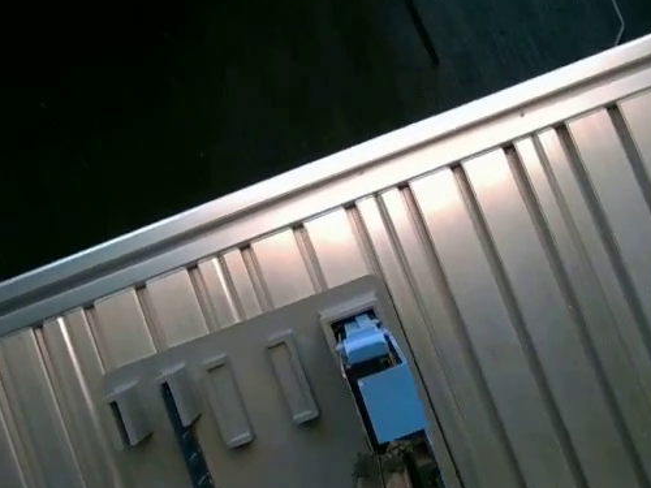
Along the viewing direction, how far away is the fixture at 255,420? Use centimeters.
around 34.8 cm

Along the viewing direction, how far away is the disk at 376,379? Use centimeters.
around 19.9 cm

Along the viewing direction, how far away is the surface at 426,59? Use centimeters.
around 114.0 cm

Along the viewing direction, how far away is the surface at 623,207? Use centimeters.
around 35.5 cm

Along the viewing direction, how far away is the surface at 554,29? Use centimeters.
around 112.2 cm

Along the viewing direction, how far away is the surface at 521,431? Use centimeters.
around 35.2 cm

